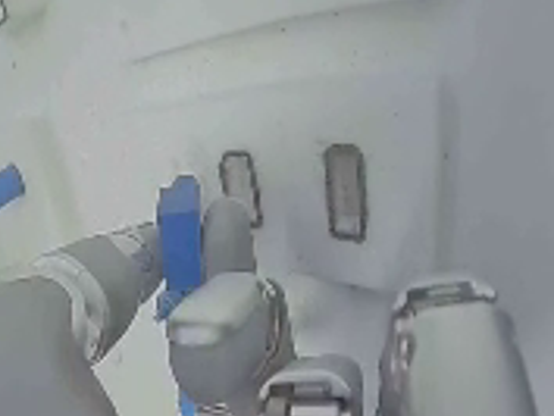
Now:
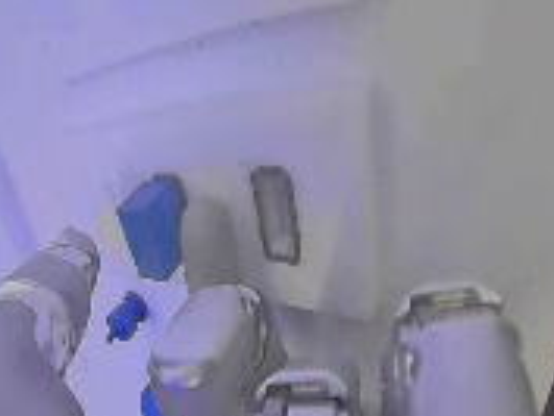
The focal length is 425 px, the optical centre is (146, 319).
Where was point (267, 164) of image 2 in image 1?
[342, 142]
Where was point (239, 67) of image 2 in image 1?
[317, 53]
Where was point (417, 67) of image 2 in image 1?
[481, 61]
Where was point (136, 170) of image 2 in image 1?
[205, 147]
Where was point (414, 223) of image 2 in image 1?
[472, 207]
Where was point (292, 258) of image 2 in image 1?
[358, 235]
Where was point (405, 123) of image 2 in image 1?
[468, 112]
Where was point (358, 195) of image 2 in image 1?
[424, 175]
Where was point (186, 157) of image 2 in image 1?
[259, 135]
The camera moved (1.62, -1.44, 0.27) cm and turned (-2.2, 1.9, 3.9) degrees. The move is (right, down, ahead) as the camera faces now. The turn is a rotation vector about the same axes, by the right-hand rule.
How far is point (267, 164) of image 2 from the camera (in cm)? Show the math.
Match in image 1: (342, 142)
Lens distortion: too large to triangulate
Depth by eye ~ 10.5 cm
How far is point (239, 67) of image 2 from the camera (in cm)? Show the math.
Match in image 1: (317, 53)
Lens distortion: too large to triangulate
Depth by eye ~ 10.2 cm
